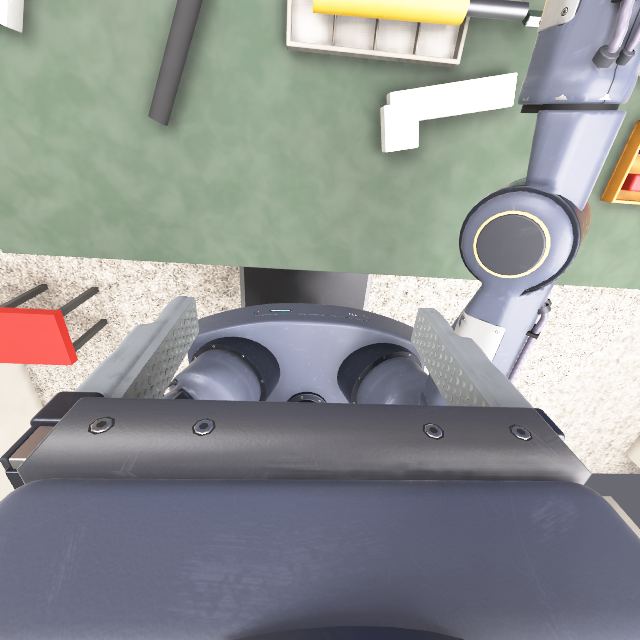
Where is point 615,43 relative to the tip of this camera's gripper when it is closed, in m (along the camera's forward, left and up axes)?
(0.034, -0.189, 0.171)

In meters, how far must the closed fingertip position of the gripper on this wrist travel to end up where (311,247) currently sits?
0.434

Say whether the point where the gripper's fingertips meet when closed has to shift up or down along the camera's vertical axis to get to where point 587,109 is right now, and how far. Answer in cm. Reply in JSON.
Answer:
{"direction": "up", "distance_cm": 14.8}

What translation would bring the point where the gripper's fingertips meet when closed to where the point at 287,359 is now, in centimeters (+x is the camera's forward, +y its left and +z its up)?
(44.6, 5.6, -7.6)

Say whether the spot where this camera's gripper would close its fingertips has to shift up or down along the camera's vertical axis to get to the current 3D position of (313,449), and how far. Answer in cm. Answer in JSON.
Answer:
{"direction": "down", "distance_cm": 2.7}

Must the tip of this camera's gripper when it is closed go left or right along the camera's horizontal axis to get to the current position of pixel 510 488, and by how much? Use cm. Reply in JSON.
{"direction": "right", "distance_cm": 4.2}

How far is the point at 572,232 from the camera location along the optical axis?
251mm

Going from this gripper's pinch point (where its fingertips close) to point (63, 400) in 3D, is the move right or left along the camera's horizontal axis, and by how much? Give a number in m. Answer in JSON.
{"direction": "left", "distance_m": 0.062}

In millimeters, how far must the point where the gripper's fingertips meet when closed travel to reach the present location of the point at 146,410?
101

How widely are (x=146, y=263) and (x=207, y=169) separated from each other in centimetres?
100.6

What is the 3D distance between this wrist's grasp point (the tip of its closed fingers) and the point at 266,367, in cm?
42.9

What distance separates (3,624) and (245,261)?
1.881ft

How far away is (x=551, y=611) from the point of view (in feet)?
0.143

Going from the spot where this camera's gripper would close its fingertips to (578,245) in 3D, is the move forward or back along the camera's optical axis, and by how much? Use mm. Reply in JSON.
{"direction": "forward", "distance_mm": 90}

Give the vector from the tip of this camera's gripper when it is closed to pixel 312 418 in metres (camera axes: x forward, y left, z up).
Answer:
(-0.091, -0.004, -0.023)

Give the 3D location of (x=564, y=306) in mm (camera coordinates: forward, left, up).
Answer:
(1537, -1179, 65)

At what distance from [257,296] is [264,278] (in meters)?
0.076

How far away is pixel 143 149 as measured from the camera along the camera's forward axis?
493 mm

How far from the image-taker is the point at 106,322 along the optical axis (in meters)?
1.462

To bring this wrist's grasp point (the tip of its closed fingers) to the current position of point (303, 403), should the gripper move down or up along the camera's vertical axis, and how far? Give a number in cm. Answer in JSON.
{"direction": "down", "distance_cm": 2.0}
